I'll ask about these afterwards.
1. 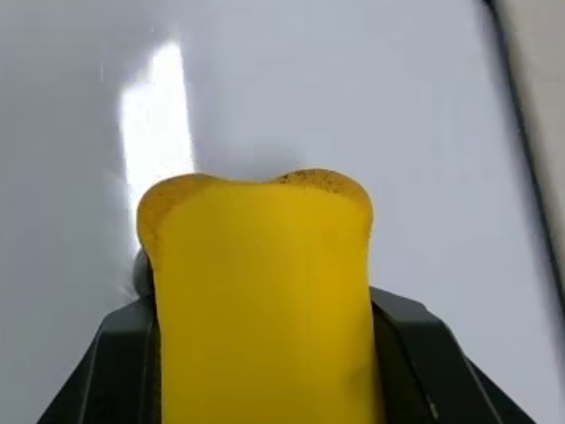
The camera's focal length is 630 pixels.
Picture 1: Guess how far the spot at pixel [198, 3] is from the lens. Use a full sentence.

The picture puts the spot at pixel [198, 3] at a depth of 12.3 centimetres.

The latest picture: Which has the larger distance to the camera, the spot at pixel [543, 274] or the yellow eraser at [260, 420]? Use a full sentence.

Between the spot at pixel [543, 274] and the yellow eraser at [260, 420], the more distant from the lens is the spot at pixel [543, 274].

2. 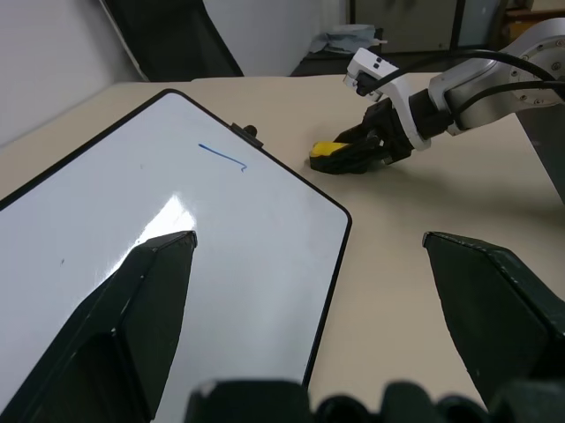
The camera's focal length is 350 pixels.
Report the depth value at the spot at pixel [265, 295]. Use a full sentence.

The range from the camera to the spot at pixel [265, 295] is 22.9 centimetres.

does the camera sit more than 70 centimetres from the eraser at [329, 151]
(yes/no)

no

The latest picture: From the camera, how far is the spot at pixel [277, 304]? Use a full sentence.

Relative to the camera, the spot at pixel [277, 304] sits at a depth of 22.9 centimetres.

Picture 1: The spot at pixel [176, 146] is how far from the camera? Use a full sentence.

The picture puts the spot at pixel [176, 146] at a depth of 11.2 centimetres.

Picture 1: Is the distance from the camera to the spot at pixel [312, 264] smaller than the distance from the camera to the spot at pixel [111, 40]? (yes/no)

yes

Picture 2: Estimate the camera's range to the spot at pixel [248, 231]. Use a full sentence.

The distance between the camera and the spot at pixel [248, 231] comes out to 25.2 centimetres.

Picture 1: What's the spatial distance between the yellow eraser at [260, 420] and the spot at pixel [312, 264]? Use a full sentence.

Between the yellow eraser at [260, 420] and the spot at pixel [312, 264], the distance is 2.2 centimetres.

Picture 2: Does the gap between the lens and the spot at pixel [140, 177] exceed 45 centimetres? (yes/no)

no

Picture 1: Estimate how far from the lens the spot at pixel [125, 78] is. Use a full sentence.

The estimated depth of the spot at pixel [125, 78] from the camera is 11.4 centimetres.

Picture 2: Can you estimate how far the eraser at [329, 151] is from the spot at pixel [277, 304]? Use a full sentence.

distance from the spot at pixel [277, 304] to the eraser at [329, 151] is roughly 22.0 centimetres

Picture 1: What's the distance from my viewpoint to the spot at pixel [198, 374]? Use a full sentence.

The z-distance from the camera to the spot at pixel [198, 374] is 7.6 centimetres.

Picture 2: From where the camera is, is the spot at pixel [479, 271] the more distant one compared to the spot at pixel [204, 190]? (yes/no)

no

